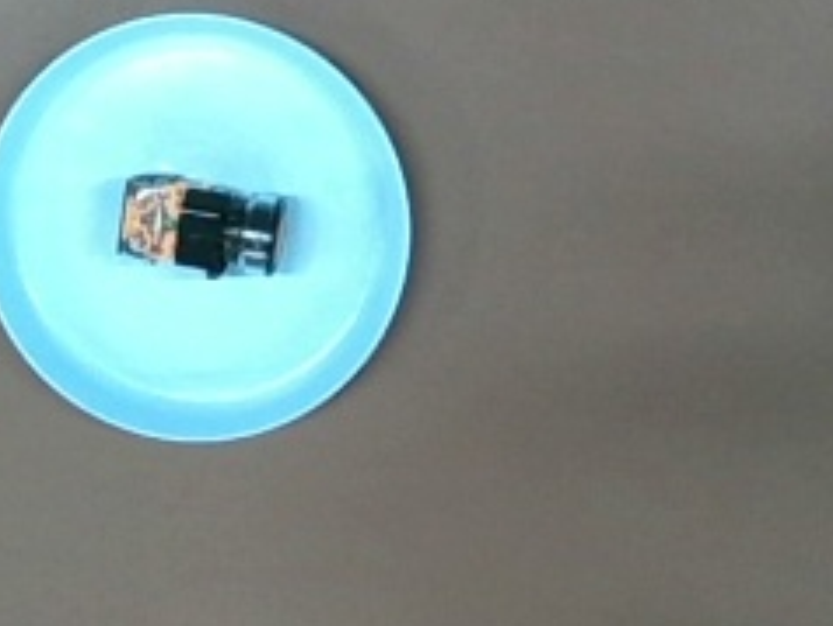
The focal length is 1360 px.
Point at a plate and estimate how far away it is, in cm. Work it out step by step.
Position in the image: (211, 96)
Edges: (196, 15), (196, 438)
Apparent size = 438 - 15 = 423 px
Actual size ~ 18.6 cm
Distance = focal length * actual size / apparent size = 1360 * 18.6 / 423 = 59.8 cm
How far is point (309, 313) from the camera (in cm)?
60.3
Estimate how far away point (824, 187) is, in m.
0.59
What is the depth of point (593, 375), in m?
0.61
